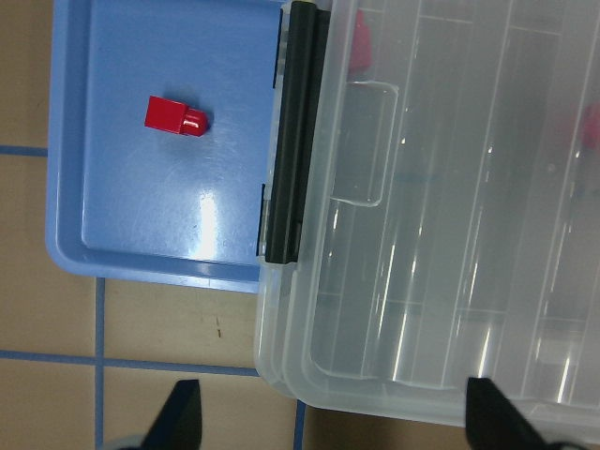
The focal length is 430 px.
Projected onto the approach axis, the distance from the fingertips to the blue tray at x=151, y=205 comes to 32.4 cm.
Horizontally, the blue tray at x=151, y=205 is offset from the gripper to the left.
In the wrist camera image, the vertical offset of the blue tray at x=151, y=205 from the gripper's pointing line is 4.7 cm up.
